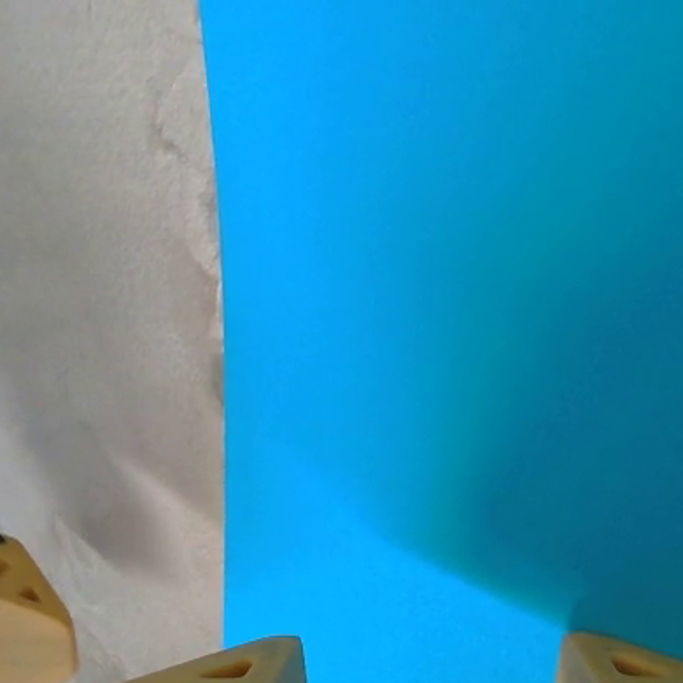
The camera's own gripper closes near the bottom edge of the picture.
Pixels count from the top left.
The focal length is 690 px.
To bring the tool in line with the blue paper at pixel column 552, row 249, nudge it right.
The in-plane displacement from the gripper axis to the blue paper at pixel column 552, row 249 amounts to 1 cm right and 5 cm up.
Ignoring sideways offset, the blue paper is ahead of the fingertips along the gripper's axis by 1 cm.
